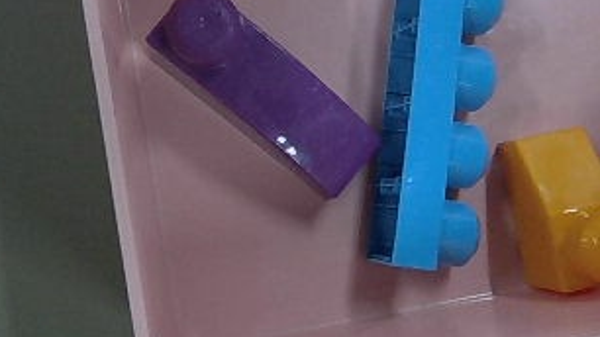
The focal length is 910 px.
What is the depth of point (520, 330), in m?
0.326
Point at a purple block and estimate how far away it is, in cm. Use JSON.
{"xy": [204, 34], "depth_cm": 32.4}
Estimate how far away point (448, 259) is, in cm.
36.8
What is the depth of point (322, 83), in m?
0.356
